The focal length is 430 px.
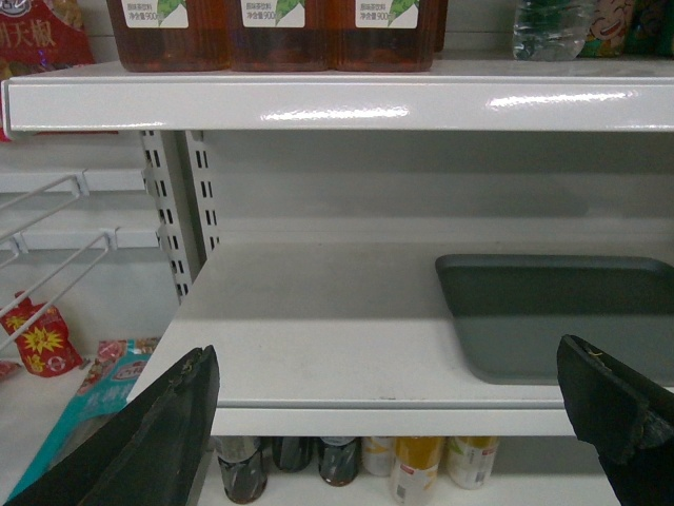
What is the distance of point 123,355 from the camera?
0.754 meters

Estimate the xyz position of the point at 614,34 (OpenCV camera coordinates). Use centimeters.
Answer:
(27.4, -23.3, 43.3)

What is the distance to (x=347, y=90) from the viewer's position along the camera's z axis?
243 millimetres

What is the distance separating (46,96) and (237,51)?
0.115 metres

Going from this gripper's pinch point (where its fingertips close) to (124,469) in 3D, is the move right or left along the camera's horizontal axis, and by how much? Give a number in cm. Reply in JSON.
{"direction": "left", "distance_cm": 4.4}

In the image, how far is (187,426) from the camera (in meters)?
0.085

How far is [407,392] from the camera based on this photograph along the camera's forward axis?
0.416 m

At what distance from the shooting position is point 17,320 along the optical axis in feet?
2.176

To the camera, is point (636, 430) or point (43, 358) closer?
point (636, 430)

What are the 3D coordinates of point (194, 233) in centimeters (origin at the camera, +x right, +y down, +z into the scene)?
(-26.2, -4.6, 71.8)

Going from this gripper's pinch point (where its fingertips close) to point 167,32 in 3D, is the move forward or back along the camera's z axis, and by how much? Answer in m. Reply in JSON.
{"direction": "forward", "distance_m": 0.165}

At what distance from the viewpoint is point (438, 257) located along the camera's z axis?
61.8 centimetres

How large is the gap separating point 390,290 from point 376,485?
298mm

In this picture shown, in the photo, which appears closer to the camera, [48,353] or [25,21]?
[25,21]

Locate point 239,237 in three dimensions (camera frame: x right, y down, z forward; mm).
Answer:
(-179, -37, 696)

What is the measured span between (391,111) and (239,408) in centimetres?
30.9

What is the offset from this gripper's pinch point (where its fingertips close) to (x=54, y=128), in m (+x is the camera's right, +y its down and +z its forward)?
(-0.182, -0.100, 0.146)

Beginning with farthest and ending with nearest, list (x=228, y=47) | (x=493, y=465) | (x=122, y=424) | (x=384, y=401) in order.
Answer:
(x=493, y=465) > (x=384, y=401) > (x=228, y=47) > (x=122, y=424)

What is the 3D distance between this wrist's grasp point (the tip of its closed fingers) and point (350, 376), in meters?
0.350

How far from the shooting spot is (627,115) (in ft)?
0.827

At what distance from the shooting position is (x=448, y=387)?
42.1cm

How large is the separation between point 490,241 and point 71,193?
2.160 ft

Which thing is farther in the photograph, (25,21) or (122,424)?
(25,21)

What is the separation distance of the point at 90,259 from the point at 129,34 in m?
0.532

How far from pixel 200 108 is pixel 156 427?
0.716 feet

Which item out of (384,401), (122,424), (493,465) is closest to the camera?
(122,424)

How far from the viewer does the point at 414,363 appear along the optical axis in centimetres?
45.2
